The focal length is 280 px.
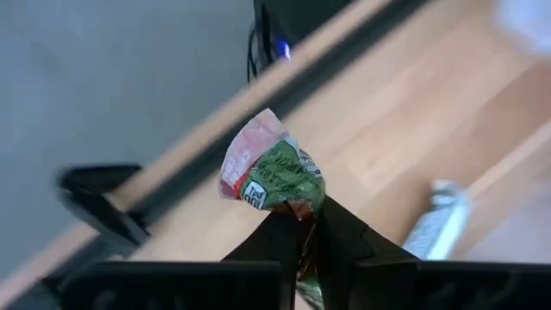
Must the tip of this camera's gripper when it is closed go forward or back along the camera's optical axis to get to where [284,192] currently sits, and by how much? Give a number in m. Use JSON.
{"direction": "back", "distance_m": 0.033}

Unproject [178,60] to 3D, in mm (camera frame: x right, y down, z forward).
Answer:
(-389, -380, 1085)

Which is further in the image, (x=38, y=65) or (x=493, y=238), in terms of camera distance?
(x=38, y=65)

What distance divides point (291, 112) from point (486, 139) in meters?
0.174

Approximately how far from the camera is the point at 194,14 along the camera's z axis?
3.573 ft

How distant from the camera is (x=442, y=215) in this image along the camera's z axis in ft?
0.720

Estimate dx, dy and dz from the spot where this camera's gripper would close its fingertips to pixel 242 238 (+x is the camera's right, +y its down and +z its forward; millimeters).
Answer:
(-41, 50, 128)

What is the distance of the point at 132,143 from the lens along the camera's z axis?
1073 mm

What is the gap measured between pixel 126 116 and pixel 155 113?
115 millimetres

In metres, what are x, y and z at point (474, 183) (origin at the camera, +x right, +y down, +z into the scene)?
(0.172, 0.023, 0.241)

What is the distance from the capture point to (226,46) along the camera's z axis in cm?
108.9

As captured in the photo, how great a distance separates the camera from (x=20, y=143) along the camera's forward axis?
3.506 feet

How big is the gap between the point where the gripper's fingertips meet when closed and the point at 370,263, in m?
0.055

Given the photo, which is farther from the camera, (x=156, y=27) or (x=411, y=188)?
(x=156, y=27)

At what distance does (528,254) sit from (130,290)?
0.319 metres

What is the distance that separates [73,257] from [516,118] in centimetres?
39.1

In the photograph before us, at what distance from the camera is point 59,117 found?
3.510ft

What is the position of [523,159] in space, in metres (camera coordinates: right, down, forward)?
(0.216, 0.002, 0.242)

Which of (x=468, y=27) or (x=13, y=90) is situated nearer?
(x=468, y=27)

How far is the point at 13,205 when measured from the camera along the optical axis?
108.2 cm

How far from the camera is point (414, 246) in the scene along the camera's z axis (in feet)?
0.744

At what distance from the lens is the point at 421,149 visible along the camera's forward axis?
242mm

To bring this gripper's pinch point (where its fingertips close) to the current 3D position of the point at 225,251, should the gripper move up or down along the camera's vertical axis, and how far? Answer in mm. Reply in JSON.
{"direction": "down", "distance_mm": 61}

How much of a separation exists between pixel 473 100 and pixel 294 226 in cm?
24.9

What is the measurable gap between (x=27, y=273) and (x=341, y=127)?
0.925 ft
